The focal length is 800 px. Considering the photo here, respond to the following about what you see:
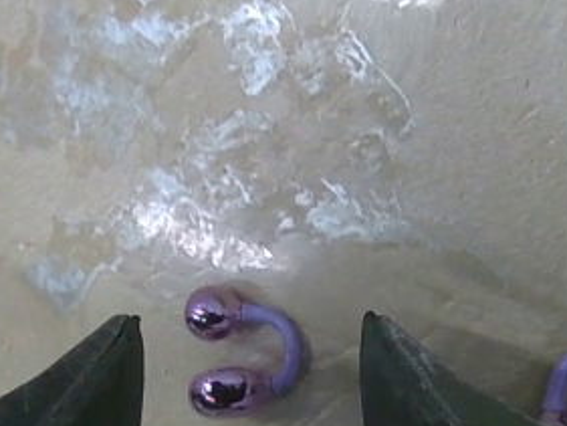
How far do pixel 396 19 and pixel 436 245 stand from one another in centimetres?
4.7

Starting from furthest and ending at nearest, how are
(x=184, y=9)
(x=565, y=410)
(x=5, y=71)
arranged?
(x=5, y=71), (x=184, y=9), (x=565, y=410)

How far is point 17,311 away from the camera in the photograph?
0.213 m

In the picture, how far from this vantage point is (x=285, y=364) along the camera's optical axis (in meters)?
0.177

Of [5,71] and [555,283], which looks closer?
[555,283]

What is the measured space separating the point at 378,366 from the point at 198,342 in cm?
7.2

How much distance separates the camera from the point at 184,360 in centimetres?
19.1

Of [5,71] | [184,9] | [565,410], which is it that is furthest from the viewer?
[5,71]

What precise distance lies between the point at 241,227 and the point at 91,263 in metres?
0.044

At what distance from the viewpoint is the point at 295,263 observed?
17.7cm

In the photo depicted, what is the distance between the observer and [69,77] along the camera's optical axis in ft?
0.656

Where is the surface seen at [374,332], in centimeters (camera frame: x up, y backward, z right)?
(-2.0, -13.2, 1.5)

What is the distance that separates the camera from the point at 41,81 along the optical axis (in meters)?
0.204

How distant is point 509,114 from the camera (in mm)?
156

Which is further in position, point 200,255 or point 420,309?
point 200,255

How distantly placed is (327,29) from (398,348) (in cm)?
7.8

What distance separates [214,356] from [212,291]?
1.6 cm

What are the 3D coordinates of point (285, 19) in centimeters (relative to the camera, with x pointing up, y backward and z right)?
(4.2, -17.4, 0.0)

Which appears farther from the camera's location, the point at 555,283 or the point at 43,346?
the point at 43,346

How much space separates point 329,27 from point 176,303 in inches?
2.91

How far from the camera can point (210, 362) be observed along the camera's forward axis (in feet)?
0.617

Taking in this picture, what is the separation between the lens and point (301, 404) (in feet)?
0.586

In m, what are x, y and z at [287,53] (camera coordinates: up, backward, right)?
(0.035, -0.175, 0.001)
